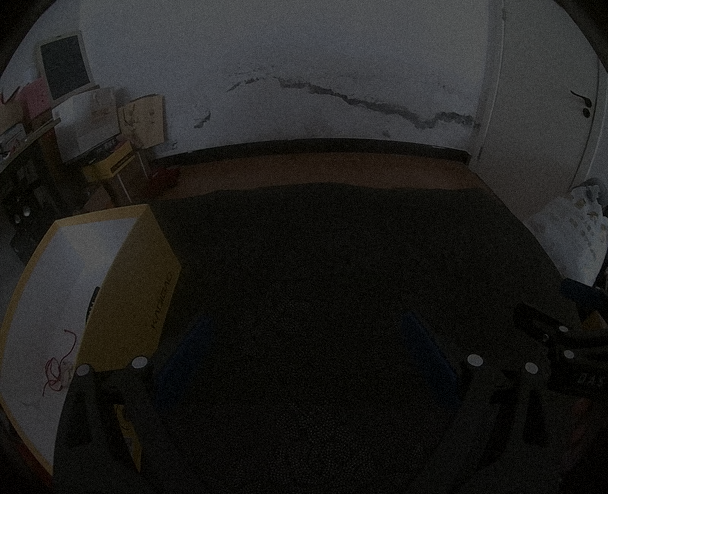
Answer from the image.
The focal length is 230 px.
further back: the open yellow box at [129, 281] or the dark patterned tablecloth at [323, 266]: dark patterned tablecloth
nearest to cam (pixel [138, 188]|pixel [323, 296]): pixel [323, 296]
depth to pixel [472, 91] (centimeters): 108
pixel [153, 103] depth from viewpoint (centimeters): 103
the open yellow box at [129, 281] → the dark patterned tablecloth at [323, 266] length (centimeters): 22
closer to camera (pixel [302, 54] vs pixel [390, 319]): pixel [390, 319]
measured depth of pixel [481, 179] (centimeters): 135
